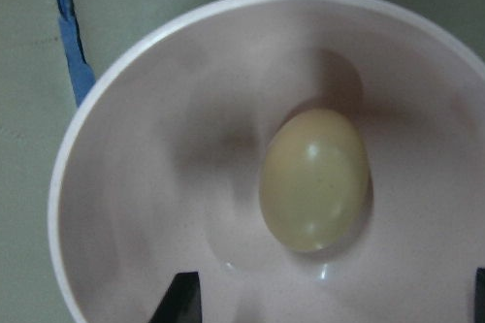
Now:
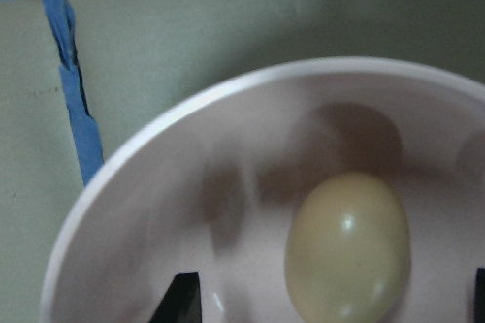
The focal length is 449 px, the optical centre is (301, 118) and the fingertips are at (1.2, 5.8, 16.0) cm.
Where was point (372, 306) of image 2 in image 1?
[334, 220]
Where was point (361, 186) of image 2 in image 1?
[325, 122]
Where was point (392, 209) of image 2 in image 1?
[352, 139]
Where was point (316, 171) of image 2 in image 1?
[289, 113]
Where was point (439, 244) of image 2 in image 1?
[398, 179]
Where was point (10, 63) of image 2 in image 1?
[14, 15]
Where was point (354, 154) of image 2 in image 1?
[322, 98]
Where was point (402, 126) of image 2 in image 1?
[363, 70]
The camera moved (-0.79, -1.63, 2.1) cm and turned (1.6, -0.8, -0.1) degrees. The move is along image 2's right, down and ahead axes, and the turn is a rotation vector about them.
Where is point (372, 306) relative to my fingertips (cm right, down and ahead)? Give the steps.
In image 1: (334, 220)
Lens distortion: small
Corrected for the turn = (334, 220) rotated by (-1.6, 0.8, 0.1) degrees = (340, 233)
Shift in y = 233 - 306 = -73 px
Pixels from centre = 233 - 118 = 115 px
Depth = (focal length * move down - pixels from centre * move ahead) / shift = (449 * (-1.63) - 115 * 2.1) / (-73) = (-731.87 - 241.5) / (-73) = -973.37 / (-73) = 13.3 cm
Right of the camera = (x - centre x) * depth / focal length = (372 - 301) * 13.3 / 449 = 2.1 cm
Down from the camera = (y - centre y) * depth / focal length = (306 - 118) * 13.3 / 449 = 5.6 cm
From the fingertips = (right, down, depth) - fingertips = (2.1, 5.6, 13.3) - (1.2, 5.8, 16.0) = (0.9, -0.2, -2.7) cm
If I closed now, would that point be between the fingertips? maybe
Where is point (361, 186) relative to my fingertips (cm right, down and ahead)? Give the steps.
In image 1: (325, 122)
Lens distortion: small
Corrected for the turn = (325, 122) rotated by (-1.6, 0.8, 0.1) degrees = (331, 135)
Shift in y = 135 - 186 = -51 px
Pixels from centre = 135 - 118 = 17 px
Depth = (focal length * move down - pixels from centre * move ahead) / shift = (449 * (-1.63) - 17 * 2.1) / (-51) = (-731.87 - 35.7) / (-51) = -767.57 / (-51) = 15.1 cm
Right of the camera = (x - centre x) * depth / focal length = (361 - 301) * 15.1 / 449 = 2.0 cm
Down from the camera = (y - centre y) * depth / focal length = (186 - 118) * 15.1 / 449 = 2.3 cm
From the fingertips = (right, down, depth) - fingertips = (2.0, 2.3, 15.1) - (1.2, 5.8, 16.0) = (0.8, -3.5, -0.9) cm
If I closed now, would that point be between the fingertips? no
